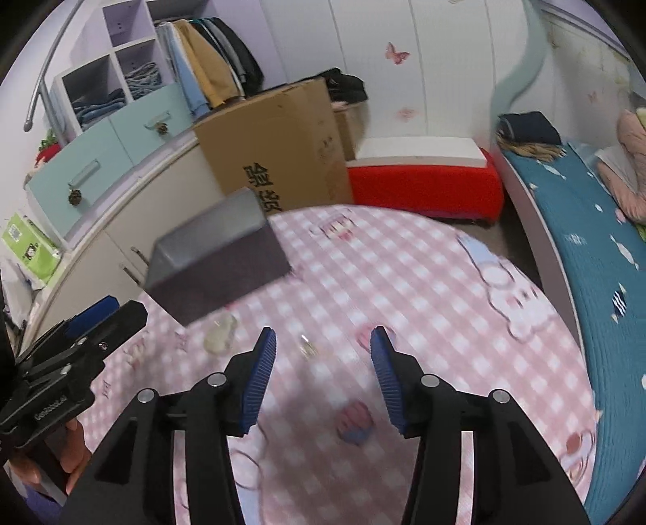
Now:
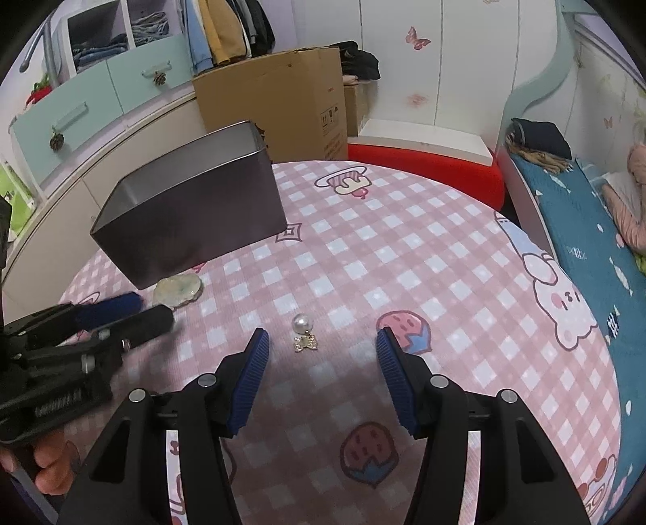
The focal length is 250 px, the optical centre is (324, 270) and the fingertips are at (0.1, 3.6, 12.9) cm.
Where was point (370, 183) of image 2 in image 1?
[353, 225]
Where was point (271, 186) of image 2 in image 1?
[274, 243]
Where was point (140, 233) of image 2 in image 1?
[183, 287]
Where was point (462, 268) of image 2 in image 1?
[423, 286]
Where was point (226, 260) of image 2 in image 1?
[249, 298]
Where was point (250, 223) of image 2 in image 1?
[264, 270]
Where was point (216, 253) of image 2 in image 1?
[240, 293]
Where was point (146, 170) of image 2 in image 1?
[175, 234]
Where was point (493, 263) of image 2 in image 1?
[449, 277]
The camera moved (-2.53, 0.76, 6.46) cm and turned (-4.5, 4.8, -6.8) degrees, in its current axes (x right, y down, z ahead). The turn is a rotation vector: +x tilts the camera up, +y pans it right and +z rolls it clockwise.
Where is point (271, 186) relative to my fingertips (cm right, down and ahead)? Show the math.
Same point in image 1: (274, 243)
Lens distortion: too large to triangulate
Estimated depth ≈ 15.9 cm
Right of the camera ≈ -3.6 cm
Down from the camera ≈ -5.7 cm
Offset = (right, down, depth) - fingertips = (-3.6, -5.7, 15.9) - (0.1, 3.6, 12.9) = (-3.7, -9.3, 3.0) cm
Between the fingers? no
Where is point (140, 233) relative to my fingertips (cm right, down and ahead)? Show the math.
Same point in image 1: (183, 287)
Lens distortion: too large to triangulate
Estimated depth ≈ 13.9 cm
Right of the camera ≈ -12.9 cm
Down from the camera ≈ -2.6 cm
Offset = (right, down, depth) - fingertips = (-12.9, -2.6, 13.9) - (0.1, 3.6, 12.9) = (-13.0, -6.2, 1.0) cm
Between the fingers? no
